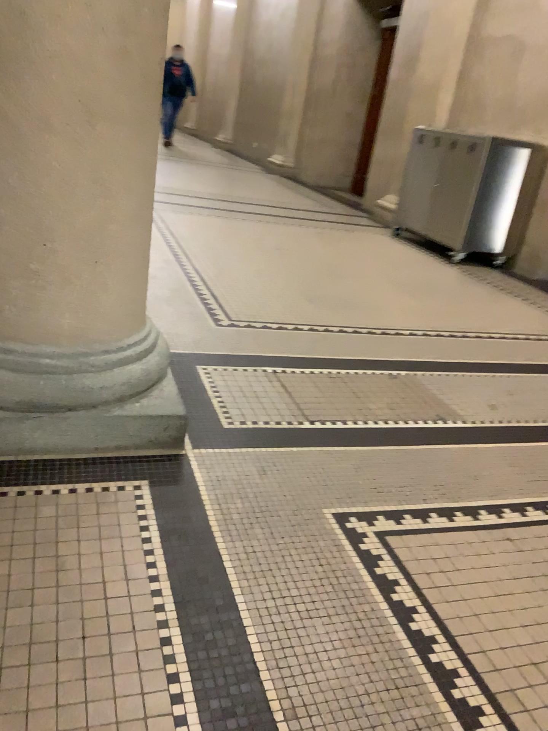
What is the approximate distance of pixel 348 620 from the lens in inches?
48.3

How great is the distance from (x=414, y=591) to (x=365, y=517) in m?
0.26

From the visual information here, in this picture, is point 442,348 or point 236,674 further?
point 442,348

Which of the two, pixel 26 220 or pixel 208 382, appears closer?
pixel 26 220

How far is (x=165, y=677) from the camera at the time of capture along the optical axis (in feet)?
3.41

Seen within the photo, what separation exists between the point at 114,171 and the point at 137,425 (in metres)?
0.67

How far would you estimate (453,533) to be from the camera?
157 cm

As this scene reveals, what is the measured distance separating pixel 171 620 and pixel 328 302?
244 cm

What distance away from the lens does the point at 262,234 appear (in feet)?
15.9

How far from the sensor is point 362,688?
1.09 metres

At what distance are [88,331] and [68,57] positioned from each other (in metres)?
0.66

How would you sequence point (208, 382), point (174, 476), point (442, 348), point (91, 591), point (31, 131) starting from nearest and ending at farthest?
point (91, 591)
point (31, 131)
point (174, 476)
point (208, 382)
point (442, 348)

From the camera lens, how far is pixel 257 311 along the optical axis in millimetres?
3031

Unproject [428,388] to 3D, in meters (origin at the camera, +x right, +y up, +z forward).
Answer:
(0.62, -0.12, 2.44)

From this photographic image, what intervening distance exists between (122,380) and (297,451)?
0.55m

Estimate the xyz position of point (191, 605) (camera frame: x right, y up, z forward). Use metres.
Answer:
(-0.16, -0.49, 1.19)

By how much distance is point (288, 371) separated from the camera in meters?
2.39

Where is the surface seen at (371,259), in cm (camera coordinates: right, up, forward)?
(77, 76, 474)

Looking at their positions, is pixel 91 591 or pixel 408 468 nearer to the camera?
pixel 91 591

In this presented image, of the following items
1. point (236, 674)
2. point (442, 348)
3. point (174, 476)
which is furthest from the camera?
point (442, 348)

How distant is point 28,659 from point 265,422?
3.44 ft

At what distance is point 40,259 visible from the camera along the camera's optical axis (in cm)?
150

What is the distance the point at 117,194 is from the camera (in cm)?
154
